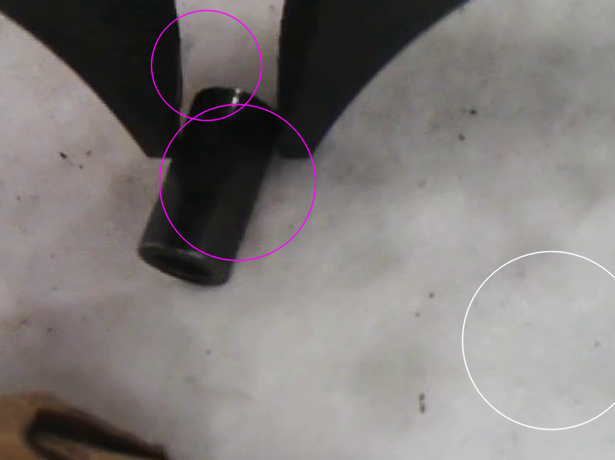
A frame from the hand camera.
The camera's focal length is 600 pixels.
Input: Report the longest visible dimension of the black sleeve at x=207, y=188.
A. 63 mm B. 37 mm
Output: B. 37 mm
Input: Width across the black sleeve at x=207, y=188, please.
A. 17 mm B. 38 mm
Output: A. 17 mm
